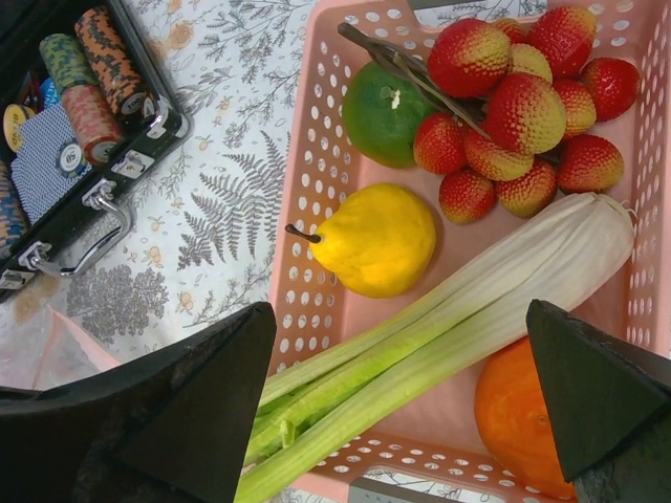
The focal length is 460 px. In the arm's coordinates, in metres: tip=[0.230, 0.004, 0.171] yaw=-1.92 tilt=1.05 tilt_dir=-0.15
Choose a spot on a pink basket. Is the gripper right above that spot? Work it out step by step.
Pink basket: pixel (425, 444)
Spot straight below the gripper: (469, 315)
Error right in the picture ~ -0.042 m
Error up in the picture ~ -0.083 m
Picture right, in the arm's axes = (cos(yaw), sin(yaw)) = (cos(-1.92), sin(-1.92)) = (-0.342, -0.940)
Picture up, in the arm's axes = (-sin(yaw), cos(yaw)) = (0.940, -0.342)
Move = error right * picture right + error up * picture up = -0.042 * (-0.342, -0.940) + (-0.083) * (0.940, -0.342) = (-0.064, 0.068) m
New position = tip + move = (0.230, 0.004) + (-0.064, 0.068) = (0.166, 0.072) m
Distance to move = sqrt((-0.064)**2 + 0.068**2) = 0.093 m
Lined up (within 0.02 m)? 0.093 >= 0.02, so no
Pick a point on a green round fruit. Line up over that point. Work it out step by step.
Green round fruit: pixel (387, 109)
Spot straight below the gripper: (469, 315)
Error right in the picture ~ -0.049 m
Error up in the picture ~ 0.131 m
Picture right, in the arm's axes = (cos(yaw), sin(yaw)) = (cos(-1.92), sin(-1.92)) = (-0.342, -0.940)
Picture up, in the arm's axes = (-sin(yaw), cos(yaw)) = (0.940, -0.342)
Move = error right * picture right + error up * picture up = -0.049 * (-0.342, -0.940) + 0.131 * (0.940, -0.342) = (0.140, 0.001) m
New position = tip + move = (0.230, 0.004) + (0.140, 0.001) = (0.370, 0.005) m
Distance to move = sqrt(0.140**2 + 0.001**2) = 0.140 m
Lined up already (within 0.02 m)? 0.140 >= 0.02, so no
